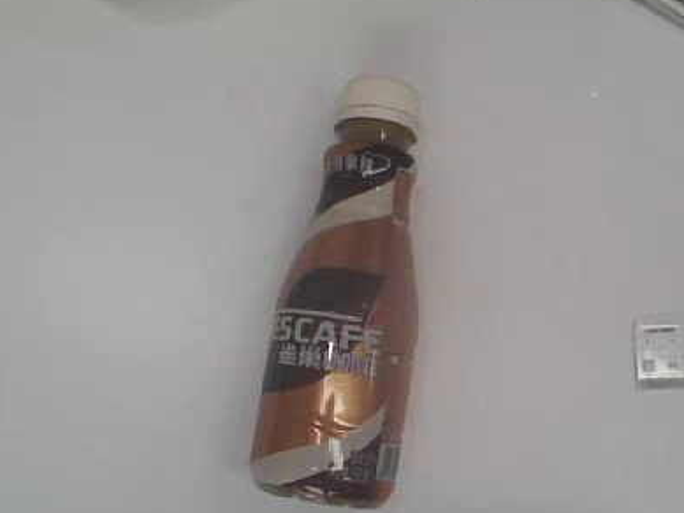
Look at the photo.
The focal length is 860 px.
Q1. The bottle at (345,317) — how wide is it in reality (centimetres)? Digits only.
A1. 5.0

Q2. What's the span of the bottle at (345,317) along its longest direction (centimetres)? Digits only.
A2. 16.1

